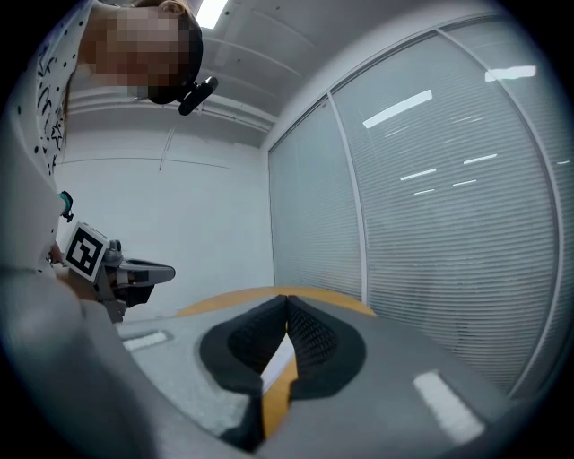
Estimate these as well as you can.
Input: Distance, the point at (x=343, y=112) to the point at (x=175, y=163)?
a. 1.4 ft
b. 3.0 ft
c. 6.4 ft
Output: c. 6.4 ft
Input: The point at (x=210, y=251) is how far from the camera?
a. 4.7 ft
b. 2.8 ft
c. 1.7 ft
Output: a. 4.7 ft
Input: What is the depth value of the point at (x=326, y=212)?
a. 2.0 ft
b. 3.4 ft
c. 5.5 ft
d. 1.2 ft
Output: b. 3.4 ft
Input: How much distance lies between the point at (x=293, y=114) and the point at (x=307, y=163), point to point?
a. 3.9 ft
b. 2.7 ft
c. 1.2 ft
d. 1.8 ft
Output: b. 2.7 ft
Input: Determine whether the point at (x=293, y=114) or the point at (x=343, y=112) is closer to the camera.
a. the point at (x=293, y=114)
b. the point at (x=343, y=112)
Output: b. the point at (x=343, y=112)
Input: Please tell me whether the point at (x=192, y=181) or the point at (x=307, y=163) is farther from the camera.
a. the point at (x=307, y=163)
b. the point at (x=192, y=181)
Output: b. the point at (x=192, y=181)
Input: Camera-to-point at (x=175, y=163) range?
a. 3.1 ft
b. 4.3 ft
c. 6.1 ft
Output: b. 4.3 ft
Input: How far off is the point at (x=210, y=251) from the point at (x=326, y=212)?
a. 9.3 ft
b. 20.1 ft
c. 4.3 ft
Output: c. 4.3 ft
